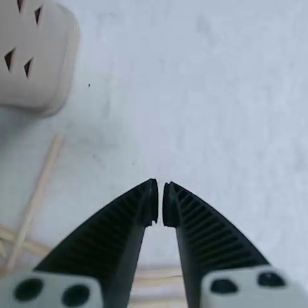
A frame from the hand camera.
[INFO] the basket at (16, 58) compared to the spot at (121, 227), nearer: The spot at (121, 227)
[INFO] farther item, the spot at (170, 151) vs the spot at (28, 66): The spot at (170, 151)
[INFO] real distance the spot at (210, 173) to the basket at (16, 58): 124 mm
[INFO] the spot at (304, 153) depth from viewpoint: 179 mm
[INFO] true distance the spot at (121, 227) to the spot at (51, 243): 119 mm
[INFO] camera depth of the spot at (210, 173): 187 mm
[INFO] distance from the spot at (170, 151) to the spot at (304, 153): 87 mm
